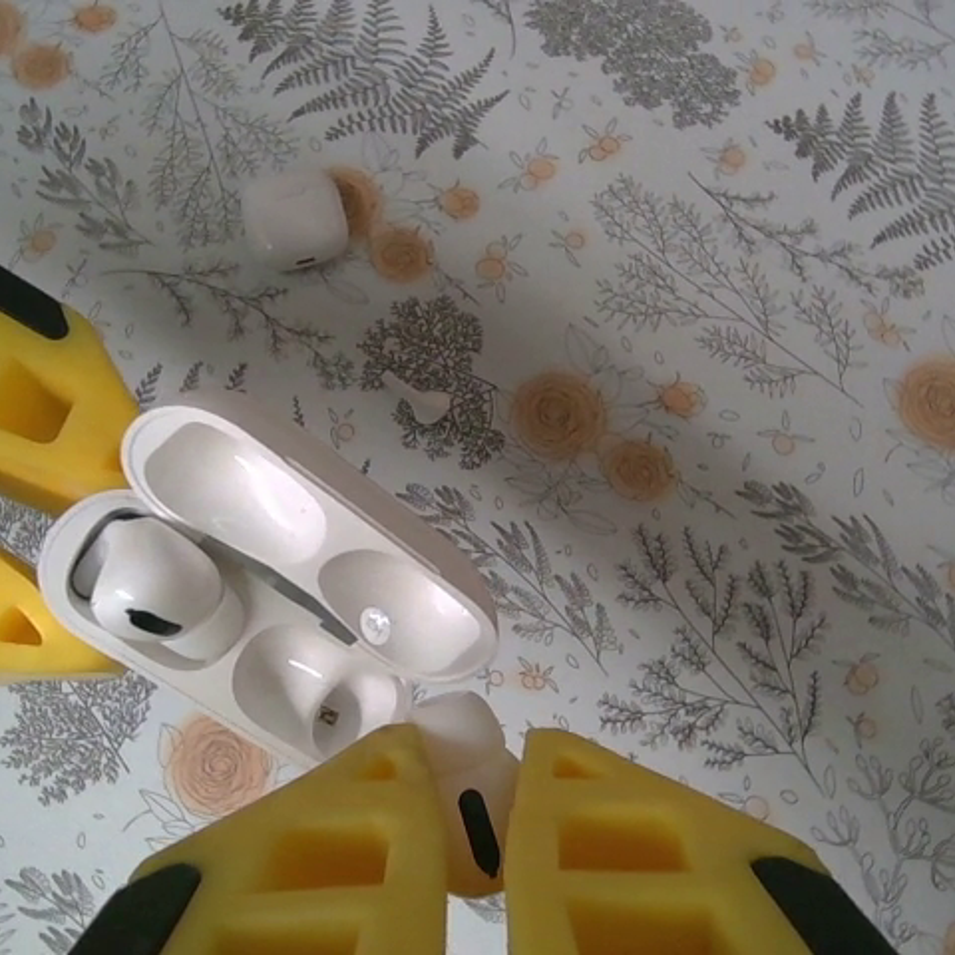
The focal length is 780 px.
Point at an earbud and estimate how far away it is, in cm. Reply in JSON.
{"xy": [154, 587], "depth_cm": 10.0}
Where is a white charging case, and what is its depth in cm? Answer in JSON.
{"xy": [215, 466], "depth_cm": 10.4}
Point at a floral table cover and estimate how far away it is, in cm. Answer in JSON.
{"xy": [703, 319], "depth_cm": 35.3}
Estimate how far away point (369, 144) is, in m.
0.380
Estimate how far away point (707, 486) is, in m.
0.329
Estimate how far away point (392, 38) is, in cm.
40.0
